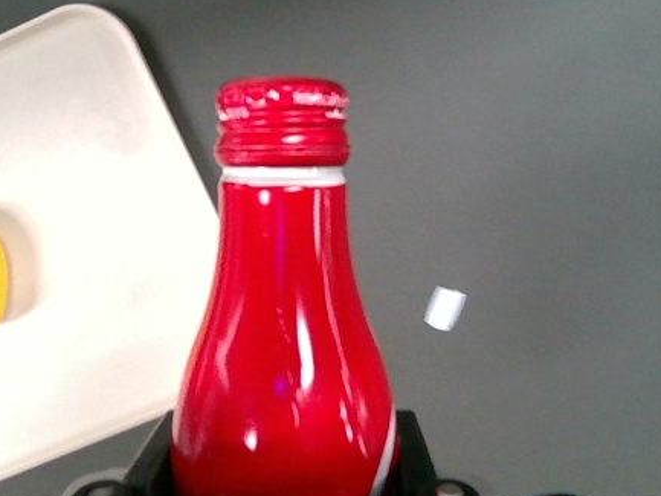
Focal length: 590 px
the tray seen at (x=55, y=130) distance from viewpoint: 36.7 centimetres
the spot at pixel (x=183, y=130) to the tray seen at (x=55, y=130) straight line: 8.1 centimetres
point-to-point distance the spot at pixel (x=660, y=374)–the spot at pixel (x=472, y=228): 18.1 centimetres
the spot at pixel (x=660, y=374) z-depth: 42.9 centimetres
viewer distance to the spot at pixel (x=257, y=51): 36.2 centimetres
